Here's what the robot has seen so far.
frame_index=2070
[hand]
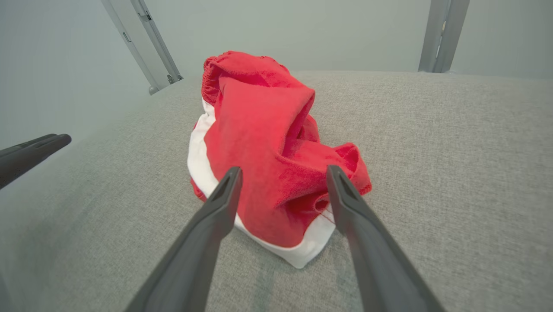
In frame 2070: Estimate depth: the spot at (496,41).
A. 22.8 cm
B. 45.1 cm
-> B
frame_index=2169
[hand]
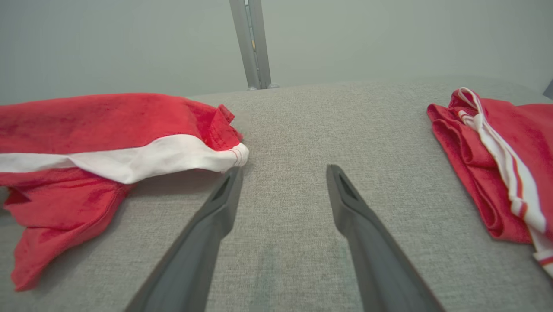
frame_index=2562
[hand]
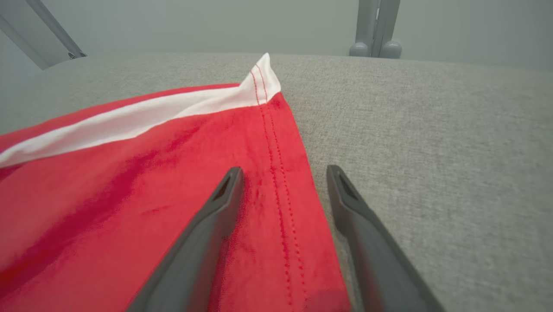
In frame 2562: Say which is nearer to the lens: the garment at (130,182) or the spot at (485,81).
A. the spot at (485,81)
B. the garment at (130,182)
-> B
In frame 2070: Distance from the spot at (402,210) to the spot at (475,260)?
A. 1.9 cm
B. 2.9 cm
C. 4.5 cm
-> C
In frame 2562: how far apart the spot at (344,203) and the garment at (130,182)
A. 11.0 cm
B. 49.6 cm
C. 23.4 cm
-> A
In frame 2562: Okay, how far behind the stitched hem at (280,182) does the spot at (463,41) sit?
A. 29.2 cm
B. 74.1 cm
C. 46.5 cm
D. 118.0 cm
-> A
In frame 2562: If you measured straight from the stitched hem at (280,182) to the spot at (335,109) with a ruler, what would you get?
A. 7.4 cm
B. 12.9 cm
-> A
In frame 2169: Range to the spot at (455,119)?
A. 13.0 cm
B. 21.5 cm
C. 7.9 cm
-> B
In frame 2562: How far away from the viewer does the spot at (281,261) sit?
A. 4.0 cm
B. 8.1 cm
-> B
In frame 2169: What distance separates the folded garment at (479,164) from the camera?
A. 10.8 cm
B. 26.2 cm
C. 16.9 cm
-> C
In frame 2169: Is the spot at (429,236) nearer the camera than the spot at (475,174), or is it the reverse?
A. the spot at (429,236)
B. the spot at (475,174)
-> A
